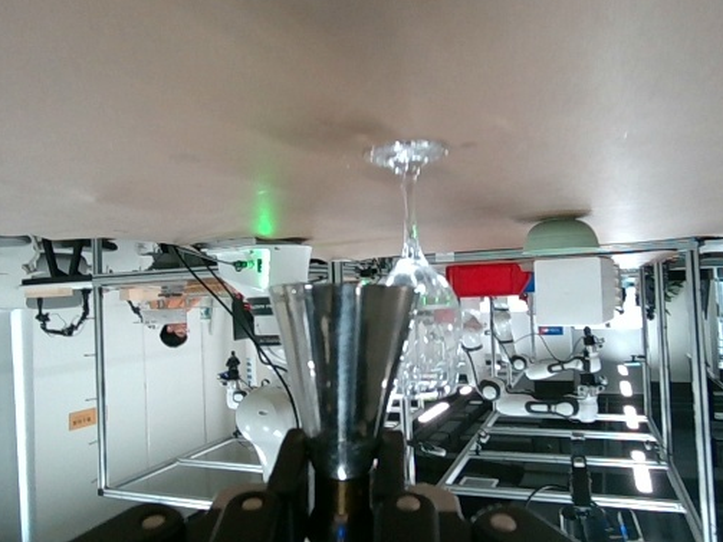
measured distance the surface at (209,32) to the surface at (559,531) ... 22.7 centimeters
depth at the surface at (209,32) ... 23.9 centimeters
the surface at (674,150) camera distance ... 48.6 centimeters
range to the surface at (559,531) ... 10.6 centimeters
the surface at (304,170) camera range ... 51.3 centimeters
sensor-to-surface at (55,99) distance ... 31.1 centimeters
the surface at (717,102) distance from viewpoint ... 35.7 centimeters
